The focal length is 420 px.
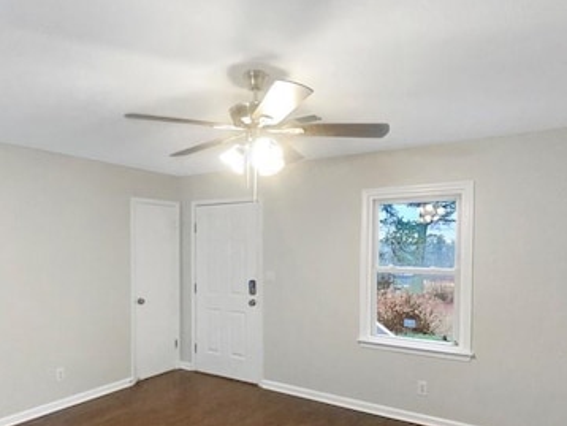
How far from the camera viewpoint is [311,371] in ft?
13.2

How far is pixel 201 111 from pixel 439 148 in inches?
79.4

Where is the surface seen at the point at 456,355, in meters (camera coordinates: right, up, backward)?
(1.38, -1.16, -3.37)

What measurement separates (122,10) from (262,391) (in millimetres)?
3639

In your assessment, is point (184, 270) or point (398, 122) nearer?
point (398, 122)

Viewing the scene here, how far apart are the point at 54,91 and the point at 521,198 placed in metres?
3.21

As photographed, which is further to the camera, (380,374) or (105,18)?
(380,374)

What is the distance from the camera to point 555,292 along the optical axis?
10.2 ft

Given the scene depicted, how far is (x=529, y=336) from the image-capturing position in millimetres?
3160

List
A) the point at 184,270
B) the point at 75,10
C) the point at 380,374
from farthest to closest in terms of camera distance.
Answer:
the point at 184,270 → the point at 380,374 → the point at 75,10

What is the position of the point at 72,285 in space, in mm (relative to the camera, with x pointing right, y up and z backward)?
(-2004, -701, -3776)

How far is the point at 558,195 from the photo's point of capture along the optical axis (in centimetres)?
318

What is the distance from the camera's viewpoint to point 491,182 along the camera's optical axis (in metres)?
3.41

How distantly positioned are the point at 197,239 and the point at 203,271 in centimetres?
38

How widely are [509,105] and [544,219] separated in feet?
3.19

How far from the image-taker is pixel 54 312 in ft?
11.8

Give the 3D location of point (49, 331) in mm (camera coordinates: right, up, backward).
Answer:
(-2110, -1078, -3534)

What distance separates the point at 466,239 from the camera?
11.3 feet

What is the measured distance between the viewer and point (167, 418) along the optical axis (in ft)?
11.1

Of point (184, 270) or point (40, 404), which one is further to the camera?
point (184, 270)

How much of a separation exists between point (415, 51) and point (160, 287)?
12.3ft

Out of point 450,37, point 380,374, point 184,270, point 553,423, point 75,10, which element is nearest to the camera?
point 75,10

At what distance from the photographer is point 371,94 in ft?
8.15
